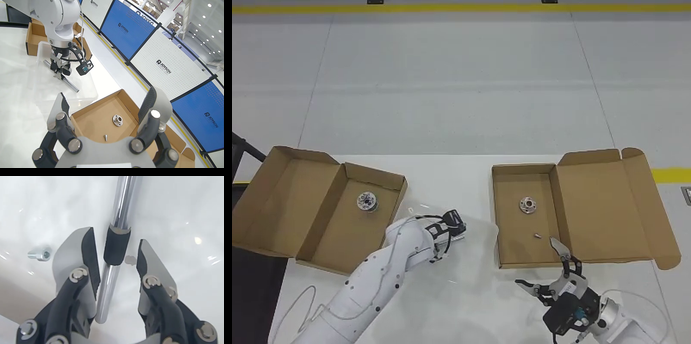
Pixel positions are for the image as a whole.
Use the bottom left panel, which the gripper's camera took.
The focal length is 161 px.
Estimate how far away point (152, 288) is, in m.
0.087
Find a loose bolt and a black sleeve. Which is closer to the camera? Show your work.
Loose bolt: at (40, 254), depth ≈ 16.2 cm
Black sleeve: at (115, 253), depth ≈ 13.7 cm
Compare the depths: 13.7 < 16.2
Closer to the camera: black sleeve
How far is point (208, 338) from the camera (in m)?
0.069
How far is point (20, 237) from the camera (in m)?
0.157
